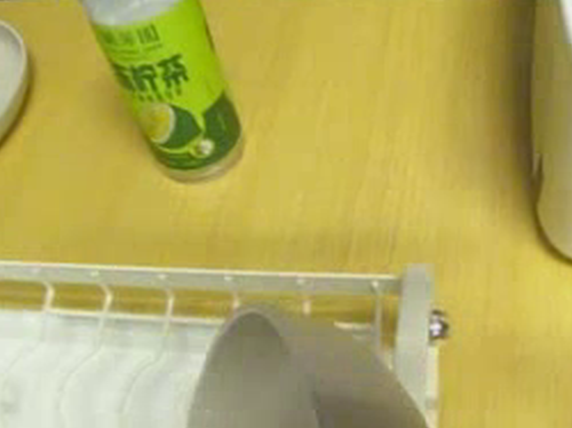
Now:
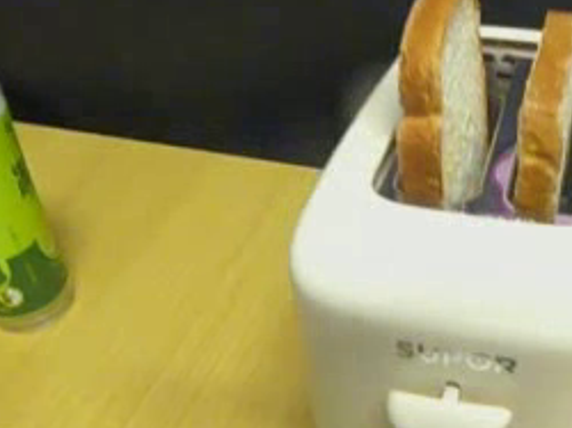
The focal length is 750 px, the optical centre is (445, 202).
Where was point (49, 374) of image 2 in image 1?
[252, 212]
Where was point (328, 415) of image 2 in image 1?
out of view
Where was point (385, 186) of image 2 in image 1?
out of view
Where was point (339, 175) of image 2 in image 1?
out of view
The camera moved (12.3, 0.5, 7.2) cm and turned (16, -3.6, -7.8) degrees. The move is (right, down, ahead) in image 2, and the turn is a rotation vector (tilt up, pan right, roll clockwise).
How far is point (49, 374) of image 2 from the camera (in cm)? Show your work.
Same point in image 1: (252, 212)
Lens distortion: too large to triangulate
Depth ≈ 35.5 cm
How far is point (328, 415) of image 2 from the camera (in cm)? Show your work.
Same point in image 1: out of view, so can't triangulate
Depth ≈ 25.3 cm
